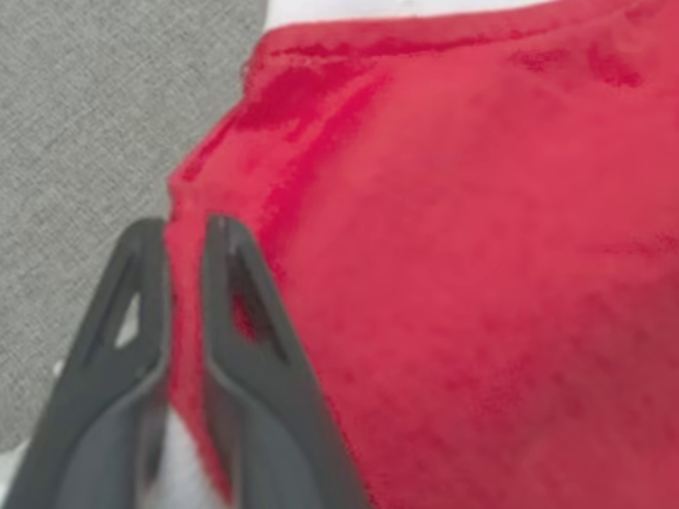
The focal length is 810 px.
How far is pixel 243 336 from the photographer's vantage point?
88mm

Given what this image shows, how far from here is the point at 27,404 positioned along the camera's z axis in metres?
0.189

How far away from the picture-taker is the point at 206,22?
9.03 inches

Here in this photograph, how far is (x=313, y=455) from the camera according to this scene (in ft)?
0.243

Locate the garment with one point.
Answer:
(664, 186)

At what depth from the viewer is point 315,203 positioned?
0.410 ft

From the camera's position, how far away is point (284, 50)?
0.127m

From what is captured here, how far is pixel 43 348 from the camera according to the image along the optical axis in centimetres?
19.4

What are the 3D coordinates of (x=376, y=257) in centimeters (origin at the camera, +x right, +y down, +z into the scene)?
(0.5, 0.0, 12.8)

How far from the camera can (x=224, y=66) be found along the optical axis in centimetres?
22.3

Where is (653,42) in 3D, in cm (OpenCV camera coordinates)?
(6.1, -4.3, 17.4)

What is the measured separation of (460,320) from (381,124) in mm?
33
